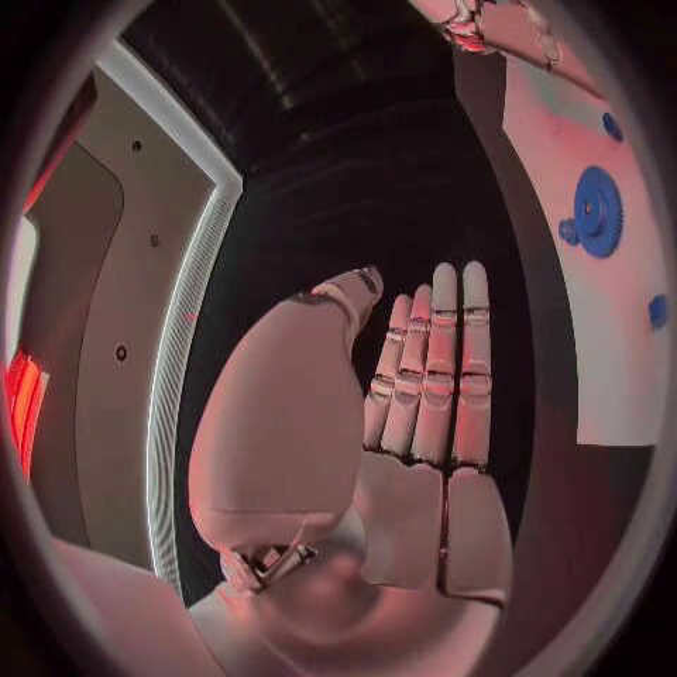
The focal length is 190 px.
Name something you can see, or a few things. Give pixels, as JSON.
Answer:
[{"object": "gear", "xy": [600, 212]}]

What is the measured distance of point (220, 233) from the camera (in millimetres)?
1012

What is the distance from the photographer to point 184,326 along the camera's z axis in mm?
857

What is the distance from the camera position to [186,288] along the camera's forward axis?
87.0 centimetres

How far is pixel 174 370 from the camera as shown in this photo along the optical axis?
0.805 metres

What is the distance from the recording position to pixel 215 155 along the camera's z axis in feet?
2.796

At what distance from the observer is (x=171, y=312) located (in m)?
0.804

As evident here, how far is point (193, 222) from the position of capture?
890 mm

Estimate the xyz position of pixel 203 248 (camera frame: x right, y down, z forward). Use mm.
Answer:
(-839, -440, 938)

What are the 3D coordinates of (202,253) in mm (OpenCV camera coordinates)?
(-842, -416, 932)

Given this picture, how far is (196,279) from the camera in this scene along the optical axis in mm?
914
